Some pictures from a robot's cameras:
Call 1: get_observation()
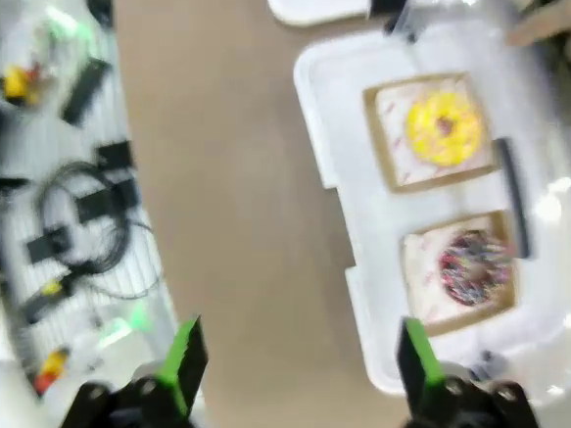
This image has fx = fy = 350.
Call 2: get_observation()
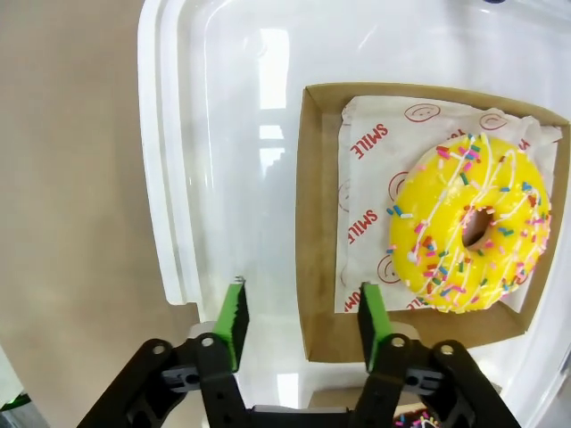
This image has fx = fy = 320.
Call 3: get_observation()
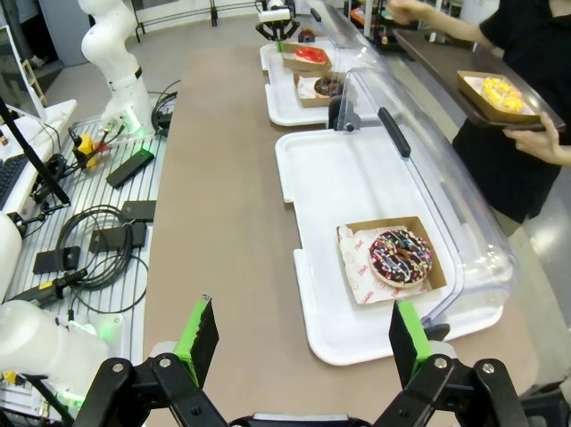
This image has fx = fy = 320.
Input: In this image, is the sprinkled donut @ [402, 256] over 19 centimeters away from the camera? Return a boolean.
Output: true
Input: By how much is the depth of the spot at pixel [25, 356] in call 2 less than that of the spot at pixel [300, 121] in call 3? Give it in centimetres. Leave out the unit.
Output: 45.6
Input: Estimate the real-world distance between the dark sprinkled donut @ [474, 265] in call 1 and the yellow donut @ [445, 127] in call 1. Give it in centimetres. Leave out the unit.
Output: 16.5
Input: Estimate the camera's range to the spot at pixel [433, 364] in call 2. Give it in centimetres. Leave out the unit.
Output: 9.2
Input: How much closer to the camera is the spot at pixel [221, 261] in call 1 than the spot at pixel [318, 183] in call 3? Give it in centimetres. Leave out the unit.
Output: 13.5
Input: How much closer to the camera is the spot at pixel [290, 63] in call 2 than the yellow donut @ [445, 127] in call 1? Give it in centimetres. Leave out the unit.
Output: 24.3
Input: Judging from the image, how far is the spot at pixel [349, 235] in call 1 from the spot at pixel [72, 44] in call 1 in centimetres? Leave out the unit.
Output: 71.2
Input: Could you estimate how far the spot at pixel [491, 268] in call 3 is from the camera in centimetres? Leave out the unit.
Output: 29.6
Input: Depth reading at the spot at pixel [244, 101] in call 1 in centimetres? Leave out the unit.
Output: 44.6
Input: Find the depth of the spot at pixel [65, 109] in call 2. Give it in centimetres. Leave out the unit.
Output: 15.6
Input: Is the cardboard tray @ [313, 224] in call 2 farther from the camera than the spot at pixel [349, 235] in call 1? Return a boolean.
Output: false
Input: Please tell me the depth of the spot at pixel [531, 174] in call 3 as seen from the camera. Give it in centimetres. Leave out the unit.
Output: 53.4
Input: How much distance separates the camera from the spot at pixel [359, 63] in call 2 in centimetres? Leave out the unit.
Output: 13.9
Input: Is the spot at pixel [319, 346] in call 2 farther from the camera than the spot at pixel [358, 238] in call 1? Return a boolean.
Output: false
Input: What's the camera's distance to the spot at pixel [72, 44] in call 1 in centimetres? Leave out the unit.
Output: 62.9
